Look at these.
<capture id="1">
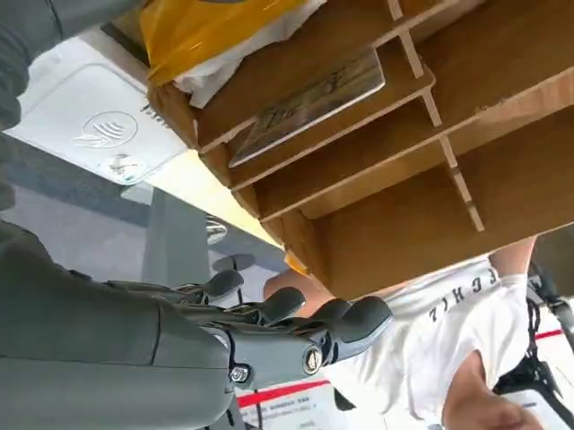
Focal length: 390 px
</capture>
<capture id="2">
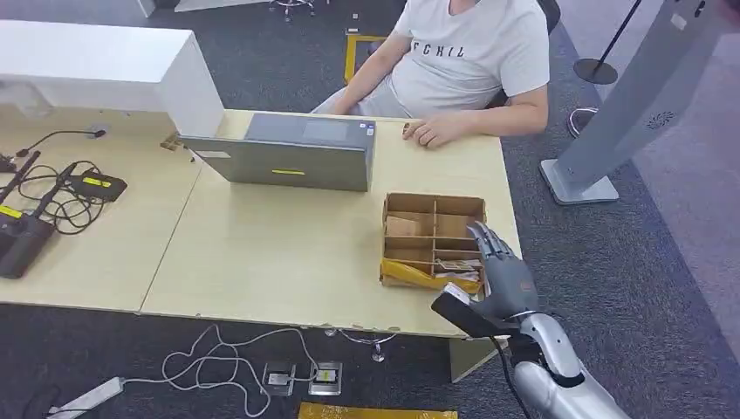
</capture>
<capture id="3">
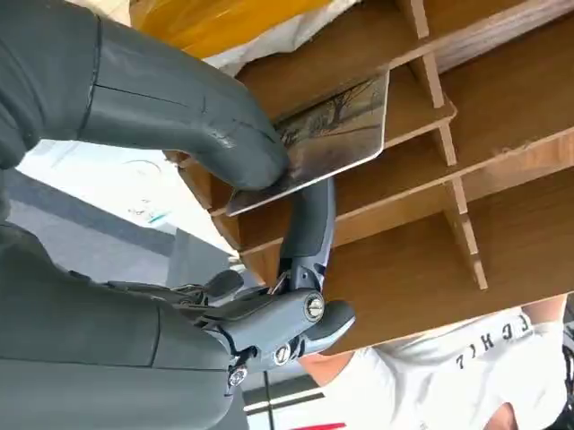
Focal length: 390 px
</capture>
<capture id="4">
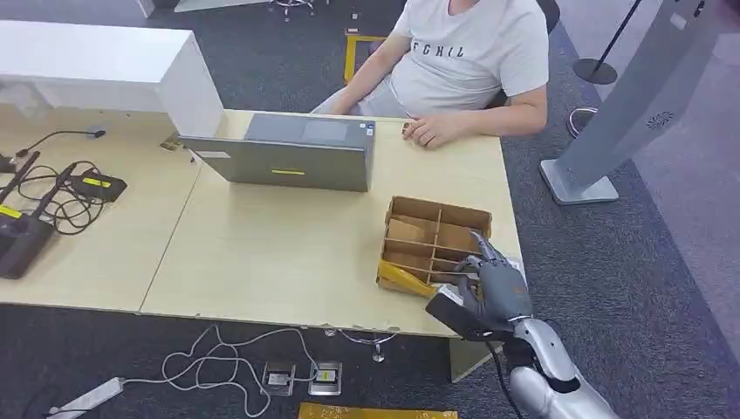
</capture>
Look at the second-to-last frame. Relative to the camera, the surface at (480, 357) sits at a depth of 77.2 centimetres.
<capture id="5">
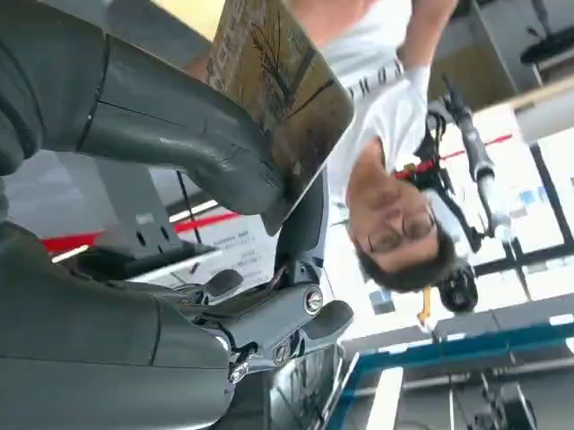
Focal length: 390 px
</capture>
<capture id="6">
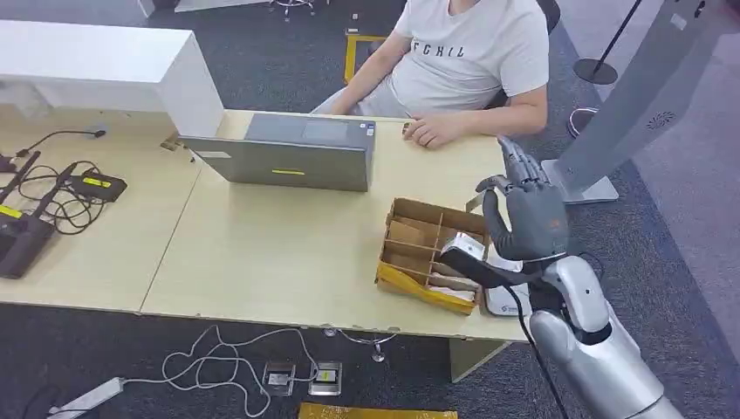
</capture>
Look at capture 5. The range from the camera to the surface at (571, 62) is 211.6 centimetres.
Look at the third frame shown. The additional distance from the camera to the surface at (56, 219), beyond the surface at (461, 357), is 75.5 centimetres.
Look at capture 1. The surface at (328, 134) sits 17.3 centimetres from the camera.
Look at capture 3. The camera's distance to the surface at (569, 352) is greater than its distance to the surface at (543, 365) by 81.9 centimetres.
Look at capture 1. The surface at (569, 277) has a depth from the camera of 229.5 centimetres.
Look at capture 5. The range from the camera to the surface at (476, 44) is 248.5 centimetres.
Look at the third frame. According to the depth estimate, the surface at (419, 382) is 72.2 centimetres from the camera.
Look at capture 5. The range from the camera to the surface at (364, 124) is 85.9 centimetres.
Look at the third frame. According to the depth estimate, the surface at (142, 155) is 22.0 centimetres from the camera.
